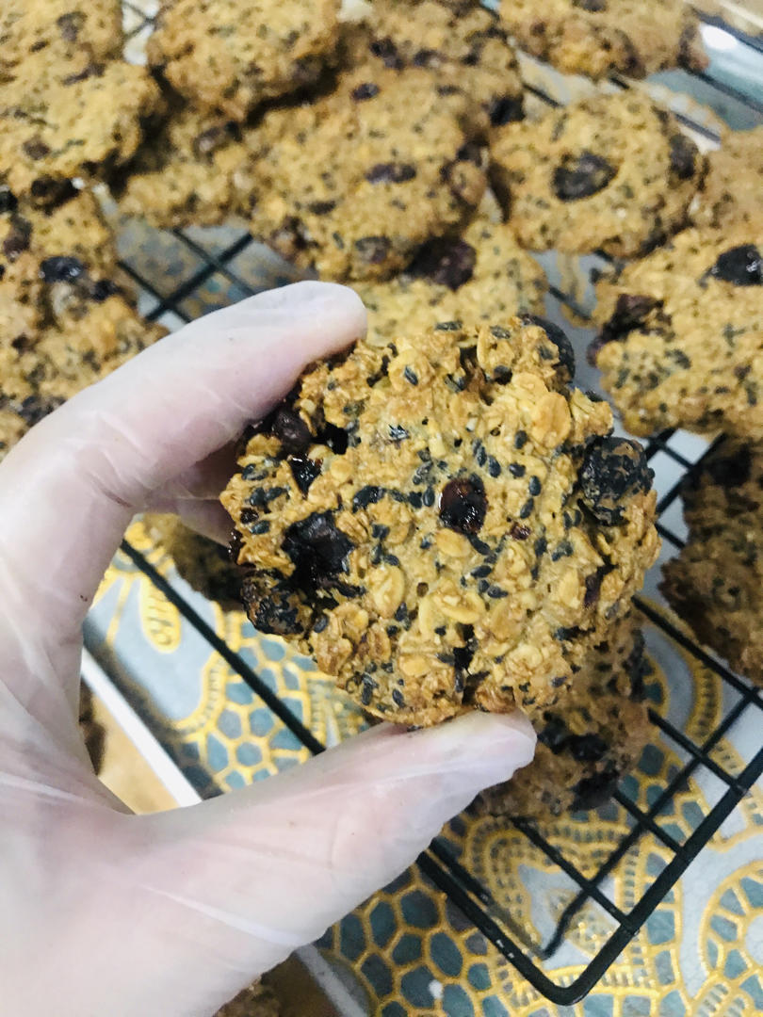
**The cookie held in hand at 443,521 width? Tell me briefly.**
6.8 centimeters wide.

